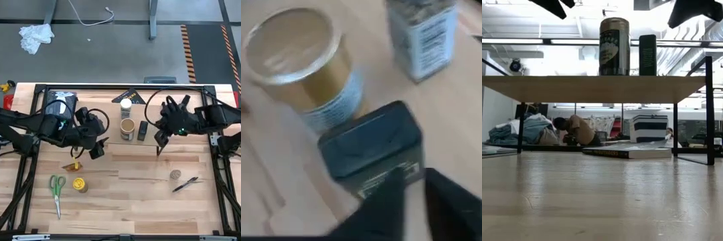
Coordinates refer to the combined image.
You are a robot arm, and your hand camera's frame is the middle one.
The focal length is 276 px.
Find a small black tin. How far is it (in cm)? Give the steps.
Location: (368, 152)
Endpoints: (329, 173), (422, 134)
Apparent size = sqrt((422 - 329)^2 + (173 - 134)^2) = 101 px
Real size ≈ 5.6 cm
Distance from the camera = focal length * real size / apparent size = 276 * 5.6 / 101 = 15.3 cm
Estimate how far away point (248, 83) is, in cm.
47.9
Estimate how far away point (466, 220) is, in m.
0.06
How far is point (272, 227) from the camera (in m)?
0.37
